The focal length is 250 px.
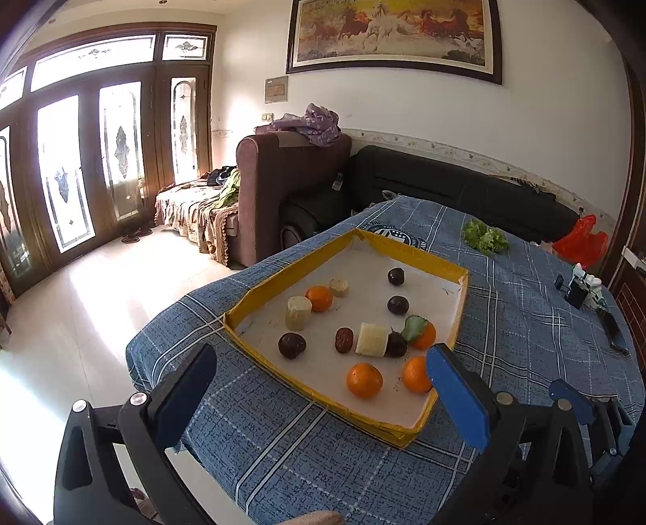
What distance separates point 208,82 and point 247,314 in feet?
11.31

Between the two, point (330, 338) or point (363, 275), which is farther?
point (363, 275)

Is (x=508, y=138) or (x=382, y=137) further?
(x=382, y=137)

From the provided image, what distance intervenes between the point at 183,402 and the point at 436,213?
0.76 meters

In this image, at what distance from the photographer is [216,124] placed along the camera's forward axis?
2609 mm

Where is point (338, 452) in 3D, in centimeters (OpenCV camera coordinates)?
(1.4, 14.9, 16.5)

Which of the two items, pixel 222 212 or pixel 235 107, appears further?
pixel 235 107

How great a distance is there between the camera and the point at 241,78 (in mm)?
2090

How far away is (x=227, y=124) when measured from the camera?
2517 millimetres

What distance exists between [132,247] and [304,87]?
7.327 ft

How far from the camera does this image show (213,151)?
283.1 centimetres

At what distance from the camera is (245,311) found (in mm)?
272

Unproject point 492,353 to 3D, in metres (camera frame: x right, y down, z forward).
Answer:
(0.229, 0.110, 0.263)

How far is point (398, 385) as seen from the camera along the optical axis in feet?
0.75

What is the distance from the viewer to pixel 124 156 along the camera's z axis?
72.81 inches

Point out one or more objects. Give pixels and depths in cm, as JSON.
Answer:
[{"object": "yellow-rimmed tray", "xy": [258, 291], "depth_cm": 28.8}]

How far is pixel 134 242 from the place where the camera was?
1998 mm

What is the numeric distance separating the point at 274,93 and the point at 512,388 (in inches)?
107.63
